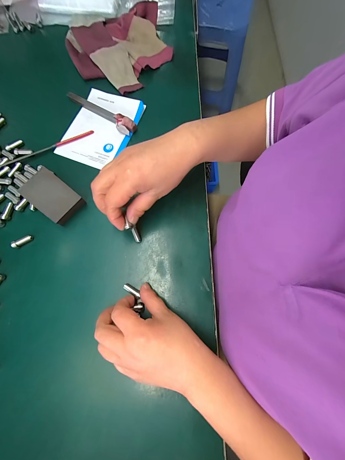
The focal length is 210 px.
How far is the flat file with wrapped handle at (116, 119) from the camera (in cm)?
35.6
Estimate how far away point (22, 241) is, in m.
0.294
